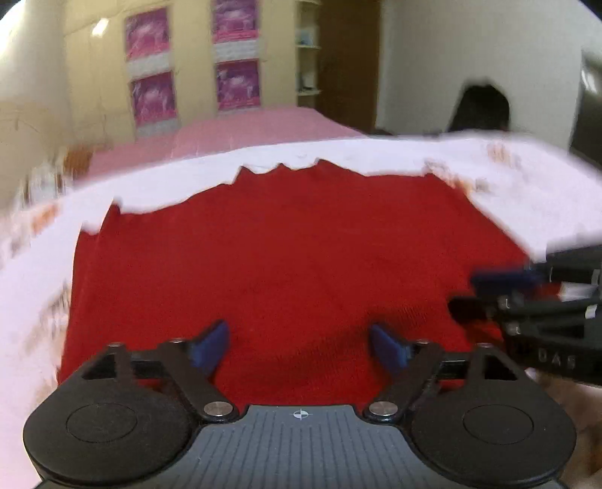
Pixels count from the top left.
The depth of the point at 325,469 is 5 cm.
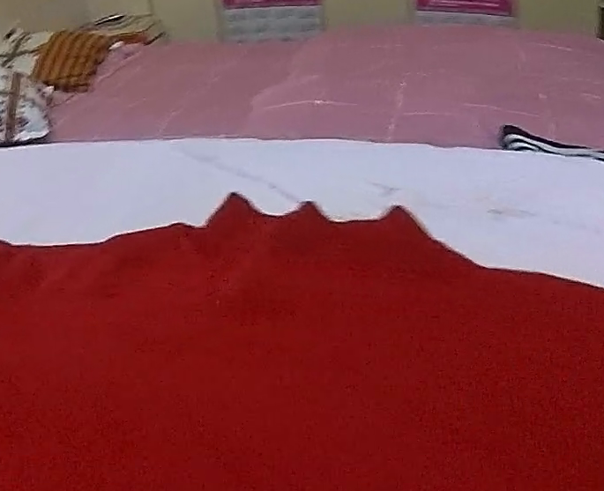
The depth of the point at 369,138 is 111 cm.
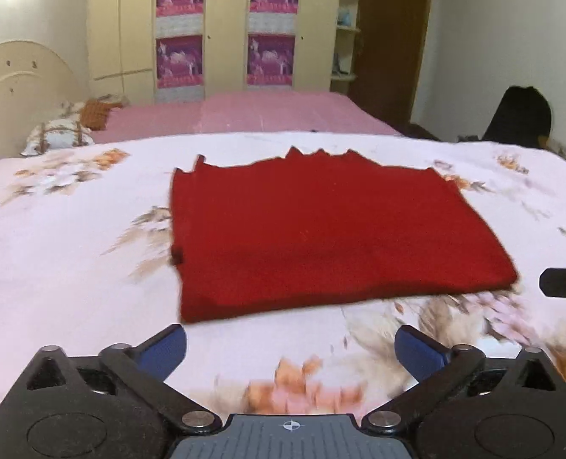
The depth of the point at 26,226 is 32 cm.
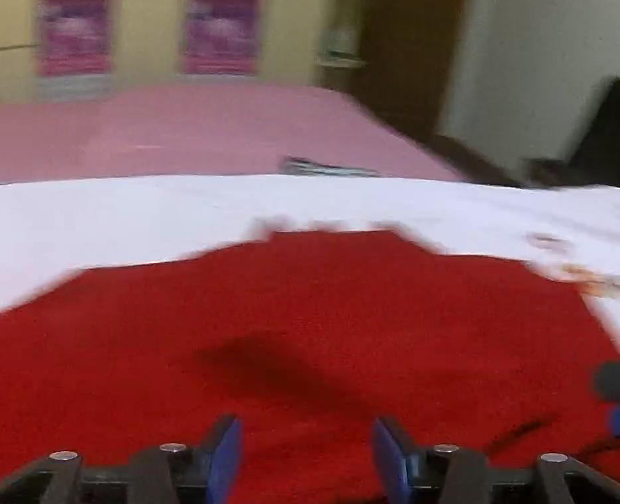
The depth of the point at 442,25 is 314 cm.
